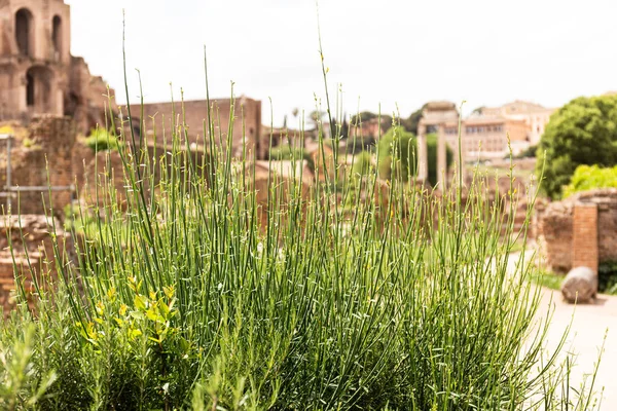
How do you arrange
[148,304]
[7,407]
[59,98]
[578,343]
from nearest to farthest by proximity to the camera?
1. [7,407]
2. [148,304]
3. [578,343]
4. [59,98]

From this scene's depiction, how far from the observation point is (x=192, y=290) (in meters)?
1.97

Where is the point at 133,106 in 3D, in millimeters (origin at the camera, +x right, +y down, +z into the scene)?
(-5269, -2982, 22328)

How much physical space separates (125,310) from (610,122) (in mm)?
25446

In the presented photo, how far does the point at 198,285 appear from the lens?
203cm

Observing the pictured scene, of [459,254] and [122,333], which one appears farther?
[459,254]

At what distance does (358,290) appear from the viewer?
2.14 m

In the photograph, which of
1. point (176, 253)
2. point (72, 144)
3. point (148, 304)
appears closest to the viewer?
point (148, 304)

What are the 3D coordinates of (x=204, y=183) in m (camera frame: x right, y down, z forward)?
(-0.32, -0.07, 2.25)

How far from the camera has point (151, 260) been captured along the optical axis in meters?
2.25

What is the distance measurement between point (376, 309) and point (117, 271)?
74 centimetres

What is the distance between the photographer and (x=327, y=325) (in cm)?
201

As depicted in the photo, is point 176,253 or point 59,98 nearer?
point 176,253

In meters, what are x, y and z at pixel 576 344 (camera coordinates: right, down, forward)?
(2.15, 1.12, 5.96)

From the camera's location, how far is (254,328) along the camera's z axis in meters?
1.86

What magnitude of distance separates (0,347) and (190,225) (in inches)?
26.4

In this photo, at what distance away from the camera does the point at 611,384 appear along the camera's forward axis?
4574 millimetres

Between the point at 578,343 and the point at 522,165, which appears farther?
the point at 522,165

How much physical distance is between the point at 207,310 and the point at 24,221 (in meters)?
3.87

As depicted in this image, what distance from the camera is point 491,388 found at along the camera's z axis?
2.16 metres

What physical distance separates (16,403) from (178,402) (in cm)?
37

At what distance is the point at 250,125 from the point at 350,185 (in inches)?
963

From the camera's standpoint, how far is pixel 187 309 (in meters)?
1.96
